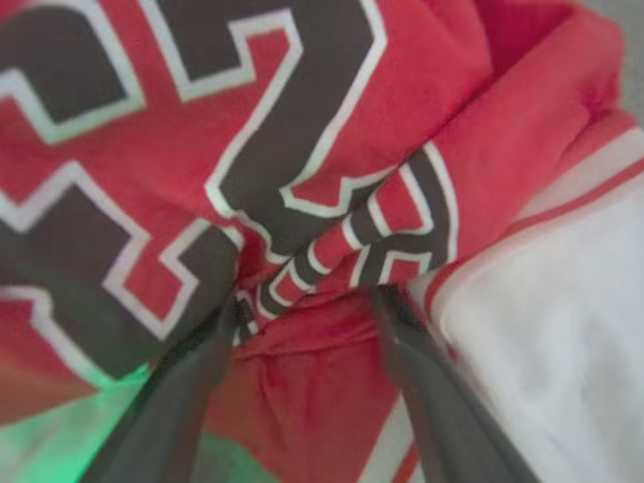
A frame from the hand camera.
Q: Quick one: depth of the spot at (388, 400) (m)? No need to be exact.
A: 0.11 m
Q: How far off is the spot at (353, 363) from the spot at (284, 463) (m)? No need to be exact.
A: 0.04 m
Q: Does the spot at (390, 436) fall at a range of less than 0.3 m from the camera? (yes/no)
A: Yes
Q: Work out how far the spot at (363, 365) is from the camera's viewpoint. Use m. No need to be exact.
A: 0.12 m
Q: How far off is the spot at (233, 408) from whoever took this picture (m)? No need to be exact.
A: 0.12 m
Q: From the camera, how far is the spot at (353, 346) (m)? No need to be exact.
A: 0.12 m
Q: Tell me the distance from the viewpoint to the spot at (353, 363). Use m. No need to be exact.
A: 0.12 m
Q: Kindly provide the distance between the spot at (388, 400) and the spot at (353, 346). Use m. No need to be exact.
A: 0.02 m
